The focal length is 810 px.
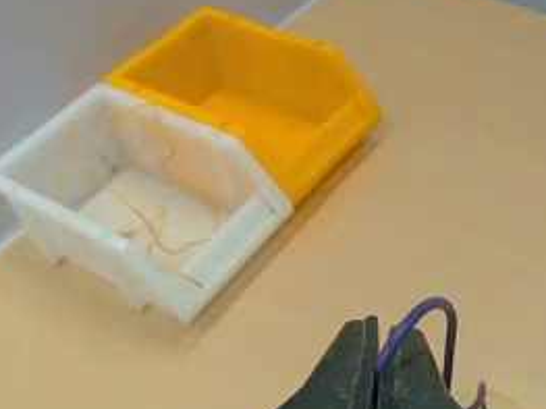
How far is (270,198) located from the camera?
59.6 centimetres

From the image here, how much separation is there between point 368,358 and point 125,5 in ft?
1.98

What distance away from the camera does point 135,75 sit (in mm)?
682

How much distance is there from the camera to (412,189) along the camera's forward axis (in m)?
0.63

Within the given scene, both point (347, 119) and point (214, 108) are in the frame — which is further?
point (214, 108)

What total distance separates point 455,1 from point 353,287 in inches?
14.69

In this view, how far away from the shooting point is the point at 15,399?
0.56 m

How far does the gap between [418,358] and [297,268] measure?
0.48 meters

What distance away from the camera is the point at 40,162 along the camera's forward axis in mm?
635

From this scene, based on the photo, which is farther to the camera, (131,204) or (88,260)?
(131,204)

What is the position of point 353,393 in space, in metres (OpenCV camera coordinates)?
(0.011, 0.025, 0.105)

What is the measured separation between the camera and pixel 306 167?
0.62 metres

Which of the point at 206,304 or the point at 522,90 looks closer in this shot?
the point at 206,304

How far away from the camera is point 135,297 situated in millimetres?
597

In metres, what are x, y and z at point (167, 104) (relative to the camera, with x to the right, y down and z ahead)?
(-0.076, -0.073, 0.629)

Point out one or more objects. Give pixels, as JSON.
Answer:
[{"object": "blue-purple wire", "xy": [397, 341]}]

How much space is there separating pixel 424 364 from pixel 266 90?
0.62 meters

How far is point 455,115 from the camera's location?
0.69 metres
